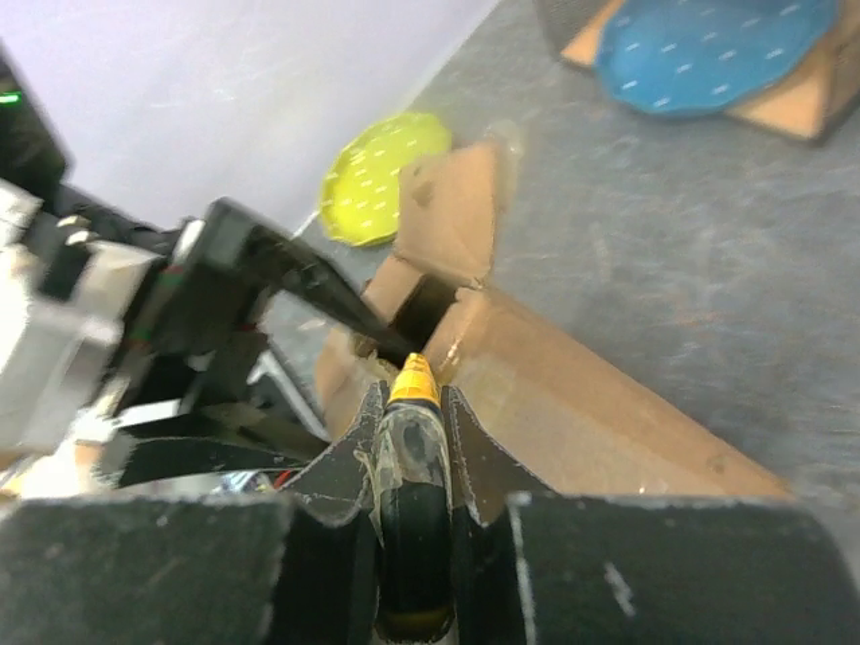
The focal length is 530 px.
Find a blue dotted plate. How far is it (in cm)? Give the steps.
Pixel: (673, 57)
Edges: (597, 58), (801, 58)
Span in the image = 801 − 597 = 204 px
Real span ≈ 17.6 cm
Distance = focal length × real span / span in the image = 530 × 17.6 / 204 = 45.7 cm
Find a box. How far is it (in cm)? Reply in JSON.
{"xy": [589, 430], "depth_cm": 23.1}
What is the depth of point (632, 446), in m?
0.24
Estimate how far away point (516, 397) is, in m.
0.21
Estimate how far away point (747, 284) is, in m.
0.41
